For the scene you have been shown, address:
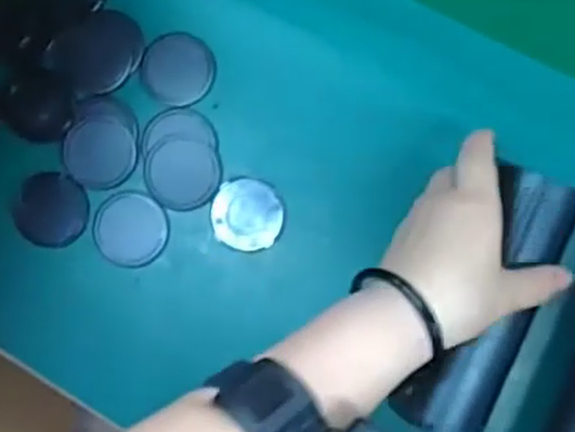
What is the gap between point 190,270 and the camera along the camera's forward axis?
51.5cm

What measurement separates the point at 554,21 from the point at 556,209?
0.859ft

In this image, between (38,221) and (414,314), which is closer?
(414,314)

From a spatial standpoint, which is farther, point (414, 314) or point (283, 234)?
point (283, 234)

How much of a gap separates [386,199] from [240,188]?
0.10 metres

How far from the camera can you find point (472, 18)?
68.8 cm

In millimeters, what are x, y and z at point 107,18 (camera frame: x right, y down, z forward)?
(-129, -141, 529)

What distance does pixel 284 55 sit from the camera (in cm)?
53.0

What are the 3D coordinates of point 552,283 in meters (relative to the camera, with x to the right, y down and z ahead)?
(0.142, 0.035, 0.443)

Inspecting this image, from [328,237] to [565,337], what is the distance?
0.521 feet

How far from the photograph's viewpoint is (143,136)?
52.3cm

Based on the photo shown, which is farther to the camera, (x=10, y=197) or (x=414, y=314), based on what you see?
(x=10, y=197)

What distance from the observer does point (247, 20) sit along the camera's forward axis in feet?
1.74

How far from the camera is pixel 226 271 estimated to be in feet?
1.69

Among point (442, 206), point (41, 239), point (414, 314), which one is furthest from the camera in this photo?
point (41, 239)

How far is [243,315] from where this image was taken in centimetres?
51.1

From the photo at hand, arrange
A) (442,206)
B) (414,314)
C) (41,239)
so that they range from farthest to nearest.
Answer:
1. (41,239)
2. (442,206)
3. (414,314)

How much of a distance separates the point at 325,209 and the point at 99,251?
0.16 m

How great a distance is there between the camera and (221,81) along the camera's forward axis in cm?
52.7

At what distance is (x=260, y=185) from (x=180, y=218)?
0.06m

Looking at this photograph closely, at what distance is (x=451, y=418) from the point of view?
46.9 centimetres

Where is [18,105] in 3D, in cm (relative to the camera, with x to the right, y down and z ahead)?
(-19.1, -7.8, 52.3)

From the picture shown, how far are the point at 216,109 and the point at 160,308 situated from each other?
14.0 cm
